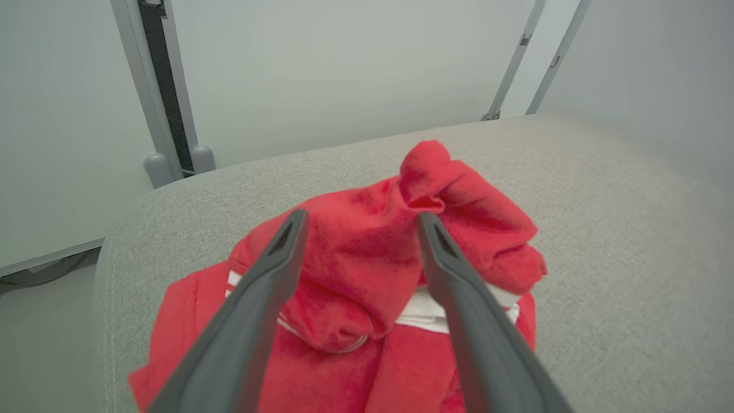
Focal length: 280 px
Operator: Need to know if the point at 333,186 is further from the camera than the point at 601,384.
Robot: Yes
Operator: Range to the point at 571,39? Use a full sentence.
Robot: The point at 571,39 lies at roughly 85.6 cm from the camera.
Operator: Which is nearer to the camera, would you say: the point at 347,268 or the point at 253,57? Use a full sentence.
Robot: In the depth comparison of the point at 347,268 and the point at 253,57, the closer one is the point at 347,268.
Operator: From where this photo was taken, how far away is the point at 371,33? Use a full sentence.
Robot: Looking through the camera, the point at 371,33 is about 62.5 cm away.
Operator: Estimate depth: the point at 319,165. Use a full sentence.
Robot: From the viewpoint of this photo, the point at 319,165 is 35.8 cm away.
